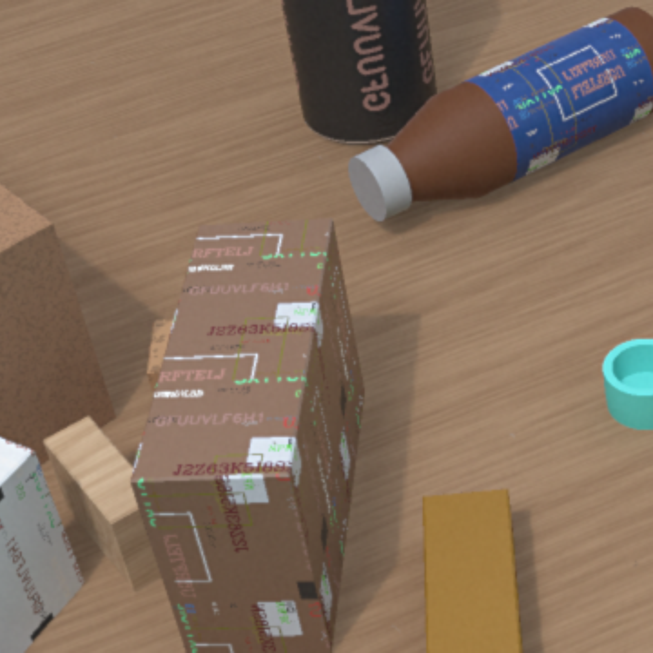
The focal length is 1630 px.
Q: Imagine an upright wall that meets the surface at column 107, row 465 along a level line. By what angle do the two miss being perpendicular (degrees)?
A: 0 deg
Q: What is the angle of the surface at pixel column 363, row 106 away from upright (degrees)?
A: 0 deg
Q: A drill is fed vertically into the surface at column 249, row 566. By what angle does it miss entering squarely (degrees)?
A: 90 deg
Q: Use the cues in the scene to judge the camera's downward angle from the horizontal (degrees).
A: 40 deg
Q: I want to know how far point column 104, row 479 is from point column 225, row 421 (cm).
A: 8.0 cm
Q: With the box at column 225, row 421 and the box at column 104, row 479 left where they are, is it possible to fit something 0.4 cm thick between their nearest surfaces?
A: Yep
